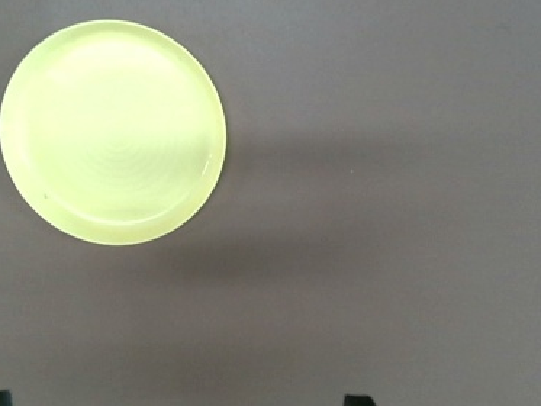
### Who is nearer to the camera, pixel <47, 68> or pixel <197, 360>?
Pixel <47, 68>, it seems.

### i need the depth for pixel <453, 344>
About 546 millimetres.

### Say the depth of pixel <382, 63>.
Roughly 475 millimetres.

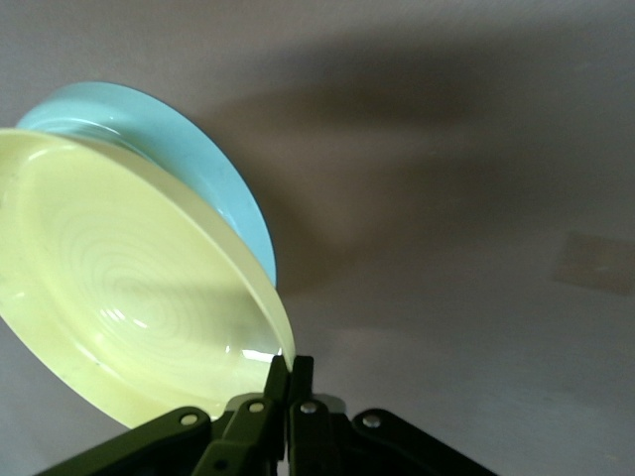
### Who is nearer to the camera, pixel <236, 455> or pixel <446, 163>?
Pixel <236, 455>, it seems.

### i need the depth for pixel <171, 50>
About 171 millimetres.

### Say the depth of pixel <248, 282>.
Roughly 132 millimetres.

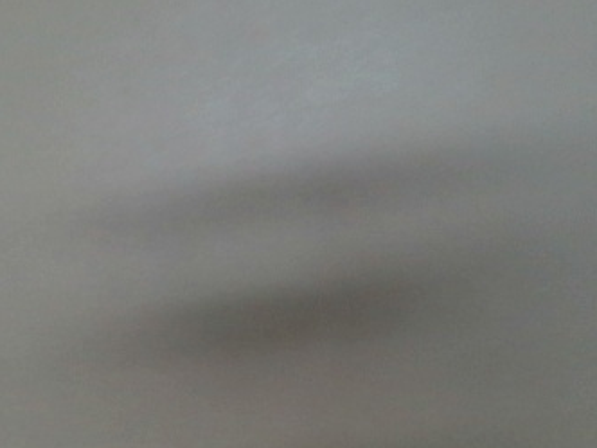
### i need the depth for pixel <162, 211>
About 448 millimetres.

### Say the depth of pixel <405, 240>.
Roughly 452 millimetres.

